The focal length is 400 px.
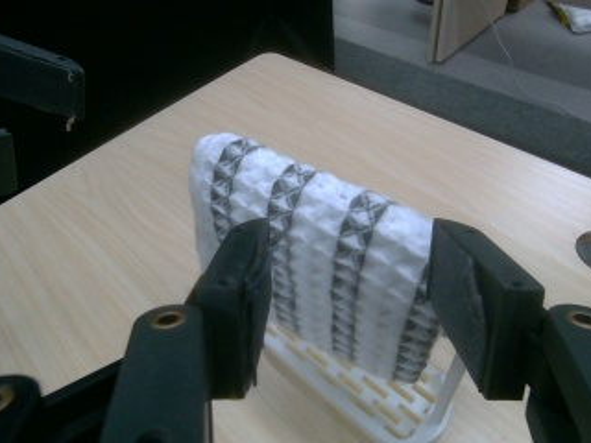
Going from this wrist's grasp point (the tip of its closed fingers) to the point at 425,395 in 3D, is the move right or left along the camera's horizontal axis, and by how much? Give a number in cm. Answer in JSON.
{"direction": "right", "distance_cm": 7.8}

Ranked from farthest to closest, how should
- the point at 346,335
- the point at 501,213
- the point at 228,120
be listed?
1. the point at 228,120
2. the point at 501,213
3. the point at 346,335

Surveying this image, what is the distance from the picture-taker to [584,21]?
172.8cm

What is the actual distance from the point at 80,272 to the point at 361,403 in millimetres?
303

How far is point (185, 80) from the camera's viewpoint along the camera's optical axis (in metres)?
1.389

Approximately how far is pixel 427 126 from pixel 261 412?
36.9 centimetres

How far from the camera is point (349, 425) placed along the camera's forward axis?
0.933ft

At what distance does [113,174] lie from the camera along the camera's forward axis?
0.503 metres

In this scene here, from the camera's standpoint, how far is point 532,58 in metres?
1.651

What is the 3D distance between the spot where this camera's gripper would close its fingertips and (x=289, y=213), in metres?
0.062

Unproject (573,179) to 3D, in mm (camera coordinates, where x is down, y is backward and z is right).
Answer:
(-43, -398, 286)

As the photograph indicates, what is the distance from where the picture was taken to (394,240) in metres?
0.144

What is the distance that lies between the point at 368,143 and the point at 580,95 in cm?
144.0

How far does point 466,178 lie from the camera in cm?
42.0

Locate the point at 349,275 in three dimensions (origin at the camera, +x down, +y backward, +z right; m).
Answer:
(0.023, -0.168, 0.023)

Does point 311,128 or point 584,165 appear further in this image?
point 584,165

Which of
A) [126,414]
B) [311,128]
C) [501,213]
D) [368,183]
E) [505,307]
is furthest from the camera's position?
[311,128]

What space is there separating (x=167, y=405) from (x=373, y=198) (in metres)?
0.124

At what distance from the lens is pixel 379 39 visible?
1.902 m

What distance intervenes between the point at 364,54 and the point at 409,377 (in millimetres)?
1870

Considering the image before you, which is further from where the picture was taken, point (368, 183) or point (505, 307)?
point (368, 183)

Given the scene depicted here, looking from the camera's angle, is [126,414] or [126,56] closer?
[126,414]

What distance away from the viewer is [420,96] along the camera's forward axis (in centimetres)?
157.3

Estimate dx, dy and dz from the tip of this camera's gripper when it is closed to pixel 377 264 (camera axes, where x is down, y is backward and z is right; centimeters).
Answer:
(0.8, -4.0, 1.8)

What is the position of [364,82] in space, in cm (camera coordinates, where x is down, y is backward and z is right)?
(-59.2, -169.1, 29.6)

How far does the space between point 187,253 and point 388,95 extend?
4.619 ft

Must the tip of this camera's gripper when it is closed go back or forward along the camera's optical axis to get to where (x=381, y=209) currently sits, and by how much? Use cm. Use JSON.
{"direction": "forward", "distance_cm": 3.9}
